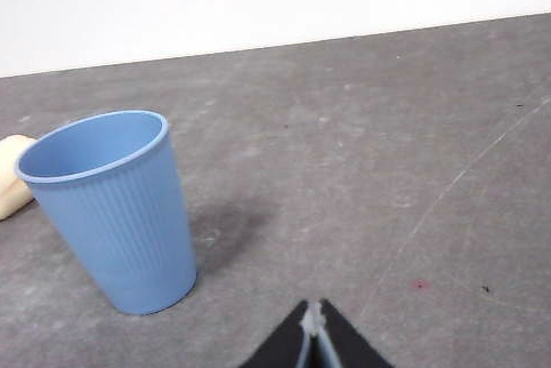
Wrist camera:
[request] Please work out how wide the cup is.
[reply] Looks like 7.3cm.
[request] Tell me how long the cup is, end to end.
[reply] I'd guess 12.1cm.
